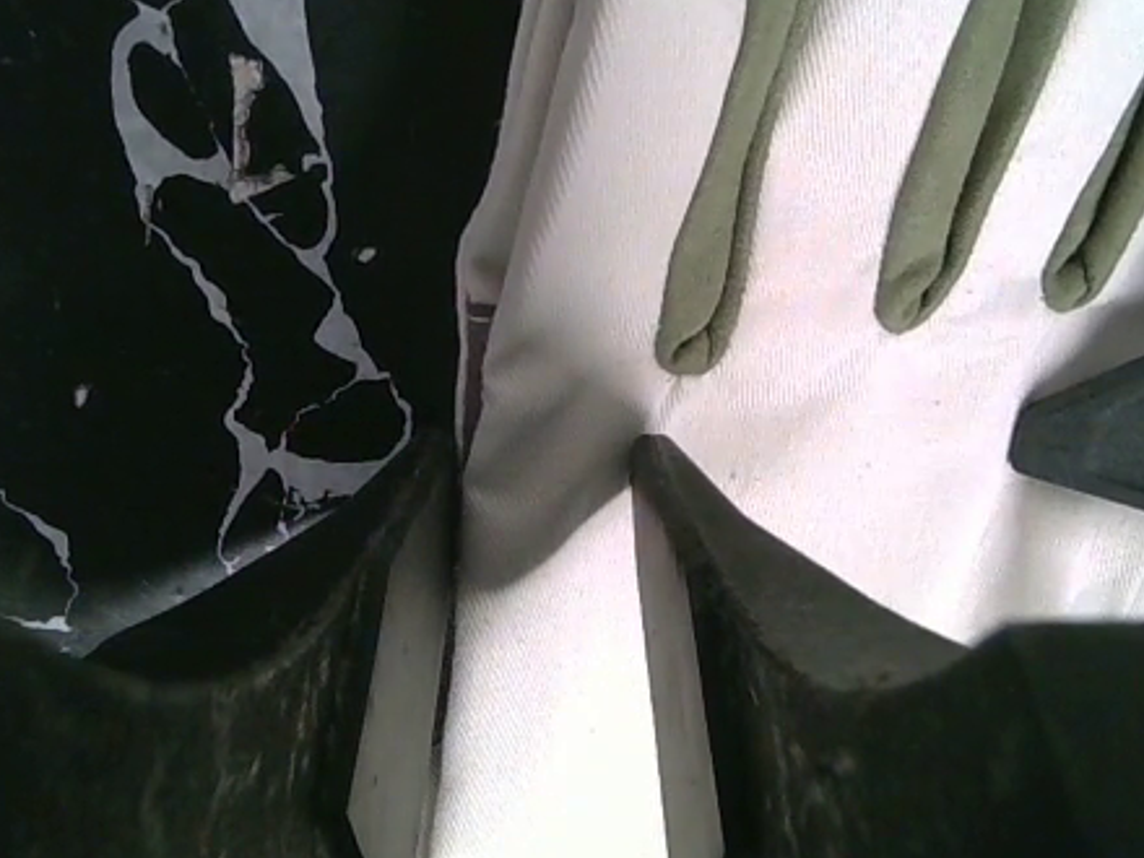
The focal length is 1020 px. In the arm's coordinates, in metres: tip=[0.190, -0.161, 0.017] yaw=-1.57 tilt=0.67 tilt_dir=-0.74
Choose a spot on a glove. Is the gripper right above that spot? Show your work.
Glove: pixel (958, 32)
Going straight down, the gripper lands at: (541, 454)
Offset right in the picture ≈ 0.054 m
Offset up in the picture ≈ 0.059 m
Picture right, in the arm's axes = (cos(yaw), sin(yaw)) = (cos(-1.57), sin(-1.57)) = (0.001, -1.000)
Picture up, in the arm's axes = (-sin(yaw), cos(yaw)) = (1.000, 0.001)
Move = offset right × picture right + offset up × picture up = 0.054 × (0.001, -1.000) + 0.059 × (1.000, 0.001) = (0.059, -0.054) m
Target = tip + move = (0.190, -0.161) + (0.059, -0.054) = (0.249, -0.215) m
Distance to move = √(0.059² + (-0.054)²) = 0.080 m
Lined up (within 0.02 m)? 0.080 ≥ 0.02, so no
